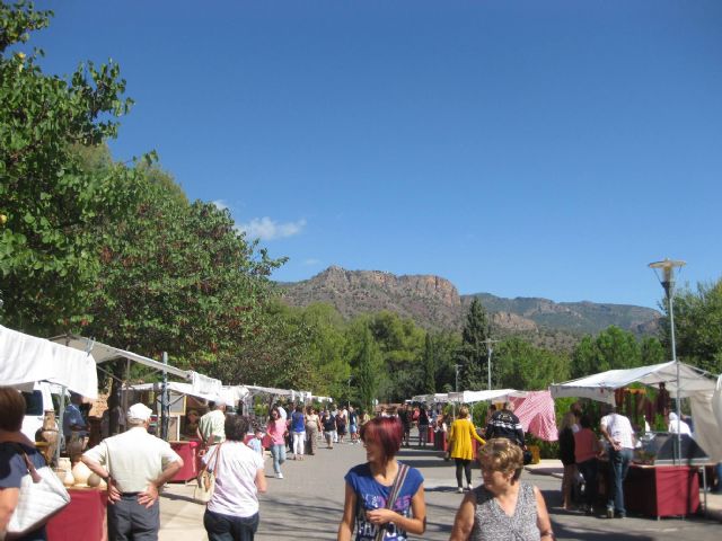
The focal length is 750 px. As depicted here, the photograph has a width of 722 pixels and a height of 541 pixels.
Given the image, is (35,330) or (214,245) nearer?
(35,330)

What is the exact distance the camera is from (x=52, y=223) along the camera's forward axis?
37.4ft

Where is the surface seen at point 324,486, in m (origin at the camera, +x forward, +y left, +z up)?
(16.50, 0.81, -4.74)

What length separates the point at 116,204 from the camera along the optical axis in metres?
11.7

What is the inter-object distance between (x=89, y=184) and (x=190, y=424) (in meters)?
18.9

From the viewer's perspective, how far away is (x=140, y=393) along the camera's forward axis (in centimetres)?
3023

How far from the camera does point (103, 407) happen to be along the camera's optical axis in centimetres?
4019

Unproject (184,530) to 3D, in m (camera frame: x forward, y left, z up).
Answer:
(10.19, 2.39, -3.53)

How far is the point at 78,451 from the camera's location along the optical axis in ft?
28.1

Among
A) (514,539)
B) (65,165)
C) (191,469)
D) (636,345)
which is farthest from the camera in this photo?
(636,345)

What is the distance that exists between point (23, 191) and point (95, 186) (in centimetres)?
99

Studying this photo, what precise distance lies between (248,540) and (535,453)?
52.9 ft

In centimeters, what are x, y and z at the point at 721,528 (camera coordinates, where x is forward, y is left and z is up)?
(1089, -523, -374)

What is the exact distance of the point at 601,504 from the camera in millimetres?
12617

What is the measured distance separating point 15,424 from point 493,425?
8779 mm

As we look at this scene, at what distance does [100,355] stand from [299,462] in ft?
34.7

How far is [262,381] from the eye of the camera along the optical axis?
149 feet

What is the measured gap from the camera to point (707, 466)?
13414 mm

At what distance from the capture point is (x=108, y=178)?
449 inches

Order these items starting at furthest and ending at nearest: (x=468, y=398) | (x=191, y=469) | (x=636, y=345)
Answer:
1. (x=636, y=345)
2. (x=468, y=398)
3. (x=191, y=469)

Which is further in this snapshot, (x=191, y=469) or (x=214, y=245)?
(x=214, y=245)

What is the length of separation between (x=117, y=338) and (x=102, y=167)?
10.2 meters

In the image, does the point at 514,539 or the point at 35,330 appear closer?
the point at 514,539
